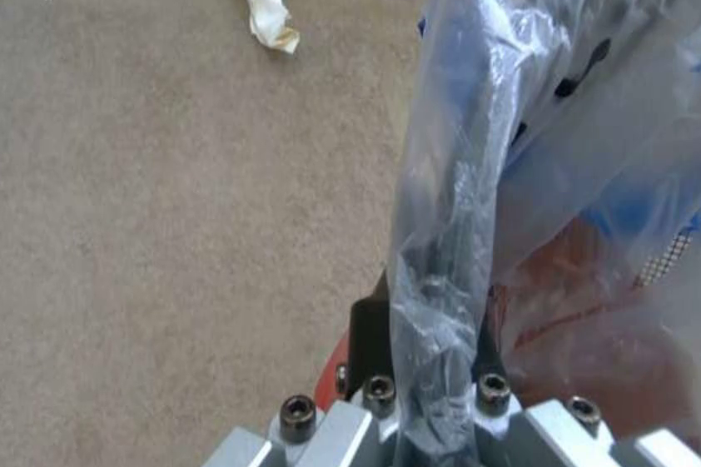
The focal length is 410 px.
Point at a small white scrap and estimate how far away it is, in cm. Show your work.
Location: (285, 39)
Edge pixels: (249, 25), (287, 20)
Span in the image = √((287 - 249)² + (25 - 20)²) = 38 px
True span ≈ 6.0 cm
Depth = focal length × true span / span in the image = 410 × 6.0 / 38 = 64.7 cm
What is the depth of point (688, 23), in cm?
12.7
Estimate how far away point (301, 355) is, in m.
0.47
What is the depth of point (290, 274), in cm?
50.0
